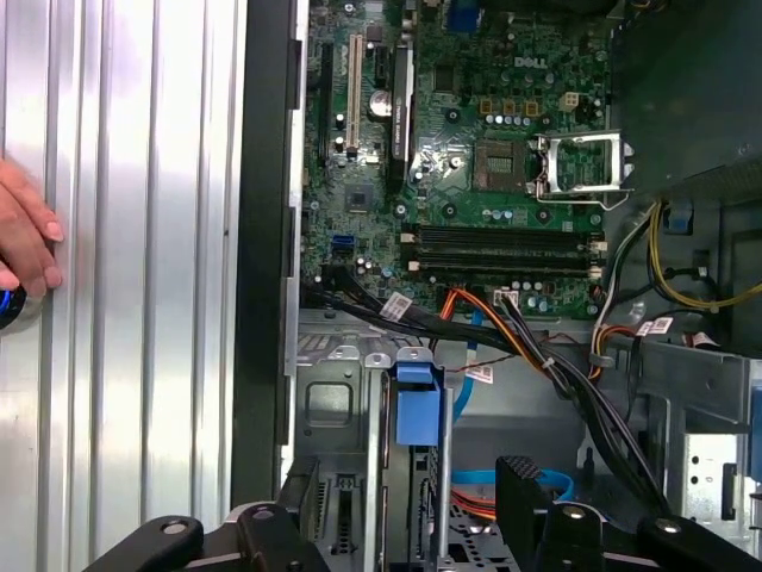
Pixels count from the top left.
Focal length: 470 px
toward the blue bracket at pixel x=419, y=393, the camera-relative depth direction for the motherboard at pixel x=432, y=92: closer
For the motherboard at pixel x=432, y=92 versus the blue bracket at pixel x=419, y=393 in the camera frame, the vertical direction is up.
